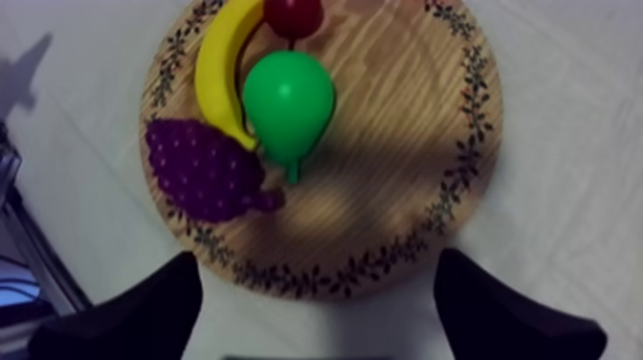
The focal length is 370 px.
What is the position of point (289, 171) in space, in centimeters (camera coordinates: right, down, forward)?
(-3.2, -0.7, 27.5)

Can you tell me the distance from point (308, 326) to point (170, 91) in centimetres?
22.9

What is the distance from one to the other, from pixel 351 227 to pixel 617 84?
27.0cm

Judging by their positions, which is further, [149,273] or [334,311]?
[149,273]

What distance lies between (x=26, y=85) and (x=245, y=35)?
0.338m

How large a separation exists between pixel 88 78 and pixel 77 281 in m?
0.220

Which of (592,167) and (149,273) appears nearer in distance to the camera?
(592,167)

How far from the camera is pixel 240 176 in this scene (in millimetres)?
250

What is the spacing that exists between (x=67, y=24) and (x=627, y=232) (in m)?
0.646

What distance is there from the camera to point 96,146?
0.321 m

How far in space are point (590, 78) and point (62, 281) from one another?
559mm

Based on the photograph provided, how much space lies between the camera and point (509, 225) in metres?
0.255

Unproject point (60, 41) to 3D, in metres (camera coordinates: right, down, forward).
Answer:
(-0.343, -0.177, 0.353)

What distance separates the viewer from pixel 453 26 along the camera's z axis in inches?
10.63

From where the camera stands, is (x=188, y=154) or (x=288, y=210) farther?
(x=288, y=210)

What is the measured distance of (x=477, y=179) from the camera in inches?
9.90

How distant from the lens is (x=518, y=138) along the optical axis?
26.2cm

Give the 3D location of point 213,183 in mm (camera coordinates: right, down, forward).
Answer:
(-78, 1, 238)

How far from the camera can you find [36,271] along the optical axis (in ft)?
1.067

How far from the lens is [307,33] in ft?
0.936

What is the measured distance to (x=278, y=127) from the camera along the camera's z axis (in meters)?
0.242
